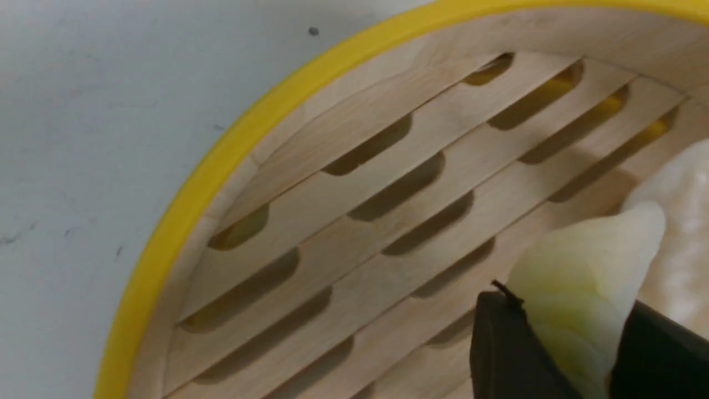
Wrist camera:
pixel (661, 153) vs pixel (511, 279) farther: pixel (661, 153)
pixel (372, 201) distance from lens: 5.8 inches
depth reading for pixel (447, 112): 6.0 inches
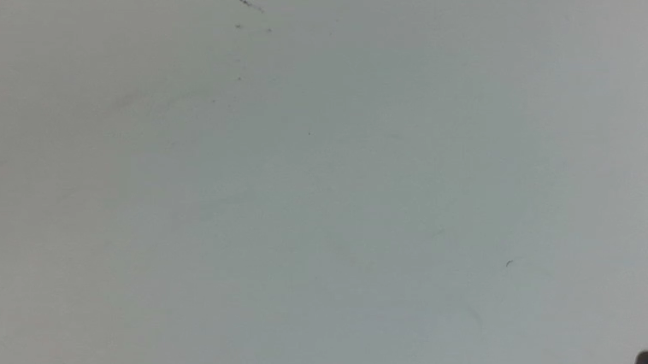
pixel (556, 191) distance from lens: 14.4 inches
depth reading for pixel (291, 212): 14.3 inches
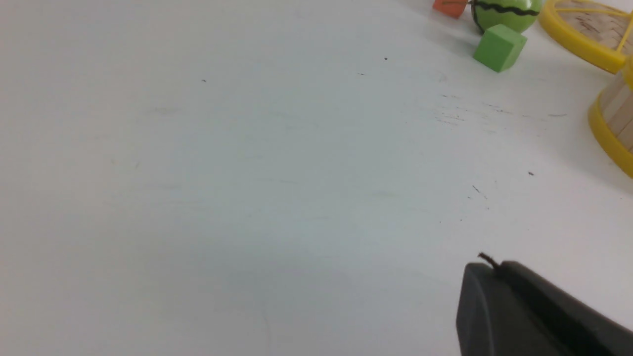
pixel (293, 192) distance from lens: 11.2 inches
depth reading for pixel (88, 78): 12.7 inches
